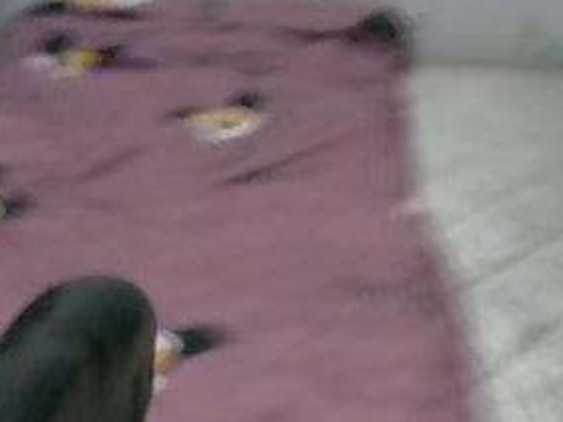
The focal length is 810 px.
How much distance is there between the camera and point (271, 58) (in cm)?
115.9

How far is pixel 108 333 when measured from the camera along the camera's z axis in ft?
0.289

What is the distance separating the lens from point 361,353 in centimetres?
62.3

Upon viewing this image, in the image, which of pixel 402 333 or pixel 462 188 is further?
pixel 462 188

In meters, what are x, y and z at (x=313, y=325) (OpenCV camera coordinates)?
(0.026, 0.094, 0.656)

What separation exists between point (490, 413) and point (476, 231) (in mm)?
284

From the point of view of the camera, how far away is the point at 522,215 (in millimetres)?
874

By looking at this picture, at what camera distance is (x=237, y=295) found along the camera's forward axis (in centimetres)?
69.6

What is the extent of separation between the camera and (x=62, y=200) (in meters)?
0.845

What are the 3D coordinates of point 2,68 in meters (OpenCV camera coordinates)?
(-0.361, -0.183, 1.120)

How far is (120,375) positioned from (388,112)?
0.968 m

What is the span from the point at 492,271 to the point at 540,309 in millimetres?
70

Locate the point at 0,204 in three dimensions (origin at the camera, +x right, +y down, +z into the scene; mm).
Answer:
(-275, -5, 835)

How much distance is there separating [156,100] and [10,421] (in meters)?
0.997

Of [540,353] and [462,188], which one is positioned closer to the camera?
[540,353]

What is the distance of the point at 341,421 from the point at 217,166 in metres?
0.413

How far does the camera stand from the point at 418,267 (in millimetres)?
734

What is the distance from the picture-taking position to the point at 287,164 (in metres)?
0.909

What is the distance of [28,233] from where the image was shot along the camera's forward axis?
2.584 feet

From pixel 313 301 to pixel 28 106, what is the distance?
19.88 inches
